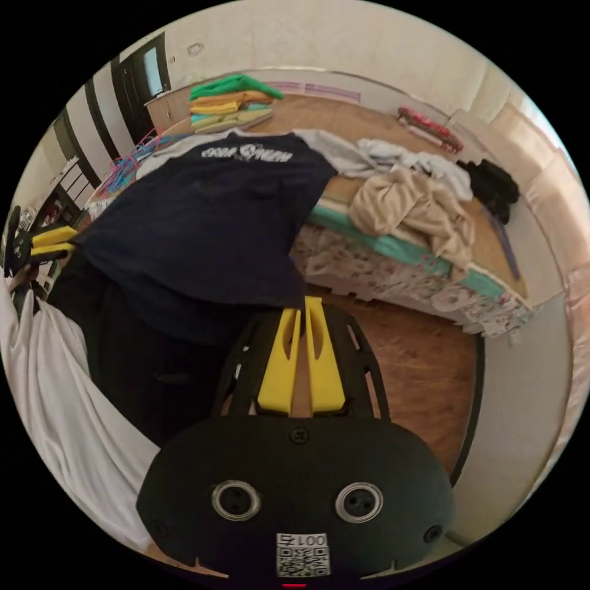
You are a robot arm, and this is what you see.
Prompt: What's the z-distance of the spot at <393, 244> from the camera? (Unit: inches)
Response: 13.2 inches

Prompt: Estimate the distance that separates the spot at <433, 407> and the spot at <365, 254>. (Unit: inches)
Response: 36.4 inches

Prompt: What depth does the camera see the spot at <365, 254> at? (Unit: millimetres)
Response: 389 millimetres

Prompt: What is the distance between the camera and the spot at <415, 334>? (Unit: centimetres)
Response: 77.5 centimetres

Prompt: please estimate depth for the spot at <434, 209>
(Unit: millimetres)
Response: 287 millimetres

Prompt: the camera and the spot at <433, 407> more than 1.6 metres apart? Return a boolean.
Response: false

